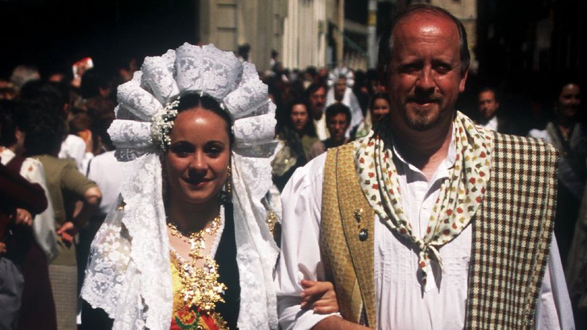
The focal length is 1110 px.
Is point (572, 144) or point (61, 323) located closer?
point (61, 323)

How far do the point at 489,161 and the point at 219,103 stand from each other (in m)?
0.98

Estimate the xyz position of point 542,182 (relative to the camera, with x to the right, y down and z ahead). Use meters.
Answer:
(0.77, 0.06, 3.42)

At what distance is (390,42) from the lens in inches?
136

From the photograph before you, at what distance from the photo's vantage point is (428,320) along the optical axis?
3.30 metres

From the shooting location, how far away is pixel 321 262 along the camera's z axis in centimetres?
347

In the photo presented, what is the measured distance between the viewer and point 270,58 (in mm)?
24413

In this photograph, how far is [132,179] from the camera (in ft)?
12.8

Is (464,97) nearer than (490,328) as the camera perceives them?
No

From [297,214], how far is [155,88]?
76 cm

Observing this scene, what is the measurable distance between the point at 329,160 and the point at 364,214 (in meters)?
0.25

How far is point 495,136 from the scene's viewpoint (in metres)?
3.51

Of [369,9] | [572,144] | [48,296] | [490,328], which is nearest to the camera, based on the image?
[490,328]

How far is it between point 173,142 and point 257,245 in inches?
18.1

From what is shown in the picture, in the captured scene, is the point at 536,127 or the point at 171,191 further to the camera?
the point at 536,127

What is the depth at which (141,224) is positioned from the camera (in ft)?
12.6

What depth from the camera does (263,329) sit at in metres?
3.72

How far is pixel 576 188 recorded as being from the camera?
8.19 m

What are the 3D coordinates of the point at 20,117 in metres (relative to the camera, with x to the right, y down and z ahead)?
(-1.72, -0.30, 7.00)

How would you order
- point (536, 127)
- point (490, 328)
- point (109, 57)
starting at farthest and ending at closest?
point (109, 57) > point (536, 127) > point (490, 328)

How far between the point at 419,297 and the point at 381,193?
0.34 m

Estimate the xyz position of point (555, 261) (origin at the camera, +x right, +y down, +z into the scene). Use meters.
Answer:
(0.81, 0.30, 3.44)

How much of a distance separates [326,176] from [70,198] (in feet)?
12.5
